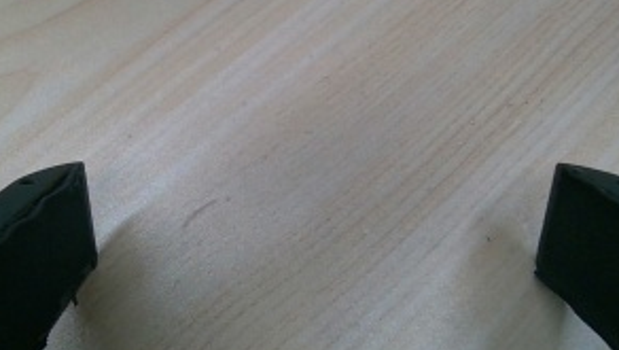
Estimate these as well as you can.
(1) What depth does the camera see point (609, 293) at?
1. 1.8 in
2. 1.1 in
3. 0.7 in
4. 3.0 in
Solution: 4. 3.0 in
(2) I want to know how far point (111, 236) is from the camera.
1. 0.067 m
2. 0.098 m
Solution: 2. 0.098 m
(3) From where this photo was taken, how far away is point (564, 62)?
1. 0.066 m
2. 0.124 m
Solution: 2. 0.124 m
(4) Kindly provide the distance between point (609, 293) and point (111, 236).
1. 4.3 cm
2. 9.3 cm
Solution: 2. 9.3 cm
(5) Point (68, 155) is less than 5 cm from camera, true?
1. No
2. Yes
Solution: 1. No
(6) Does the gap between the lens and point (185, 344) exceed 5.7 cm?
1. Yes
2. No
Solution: 1. Yes
